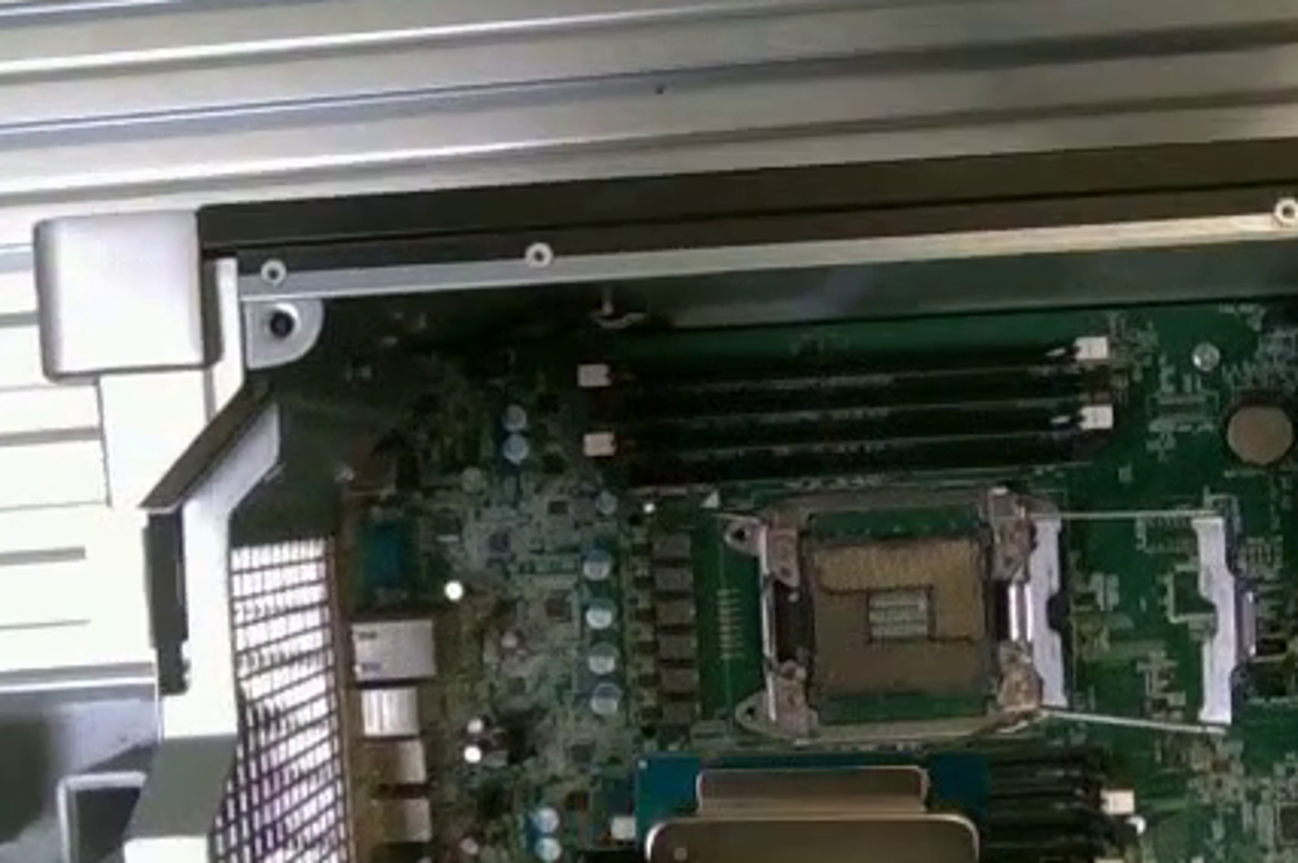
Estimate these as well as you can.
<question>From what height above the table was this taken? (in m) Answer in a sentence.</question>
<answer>The camera is 0.391m above the table.</answer>
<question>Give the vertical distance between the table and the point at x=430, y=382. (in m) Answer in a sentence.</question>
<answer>Measured up from the table, the point at x=430, y=382 is at 0.019m.</answer>
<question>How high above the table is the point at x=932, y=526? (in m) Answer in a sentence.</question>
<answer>Measured up from the table, the point at x=932, y=526 is at 0.019m.</answer>
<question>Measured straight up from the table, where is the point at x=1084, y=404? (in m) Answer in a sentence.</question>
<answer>Measured up from the table, the point at x=1084, y=404 is at 0.033m.</answer>
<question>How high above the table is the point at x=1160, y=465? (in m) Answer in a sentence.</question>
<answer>Measured up from the table, the point at x=1160, y=465 is at 0.017m.</answer>
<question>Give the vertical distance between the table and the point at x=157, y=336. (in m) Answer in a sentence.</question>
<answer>Measured up from the table, the point at x=157, y=336 is at 0.171m.</answer>
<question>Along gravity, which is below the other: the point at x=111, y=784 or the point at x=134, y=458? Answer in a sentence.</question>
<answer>The one that's lower is the point at x=111, y=784.</answer>
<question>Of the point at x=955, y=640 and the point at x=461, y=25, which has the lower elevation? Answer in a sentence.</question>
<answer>Of the point at x=955, y=640 and the point at x=461, y=25, the point at x=461, y=25 is lower.</answer>
